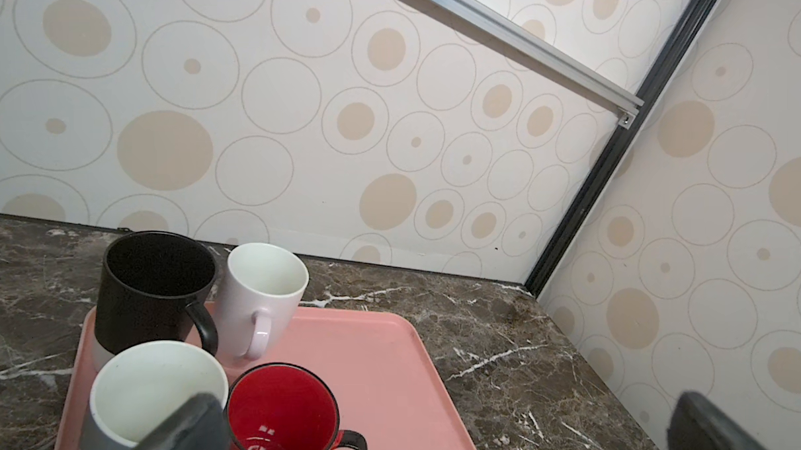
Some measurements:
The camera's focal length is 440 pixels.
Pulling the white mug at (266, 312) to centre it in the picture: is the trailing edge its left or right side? left
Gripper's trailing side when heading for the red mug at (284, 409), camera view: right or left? right
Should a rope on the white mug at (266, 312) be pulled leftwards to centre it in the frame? no
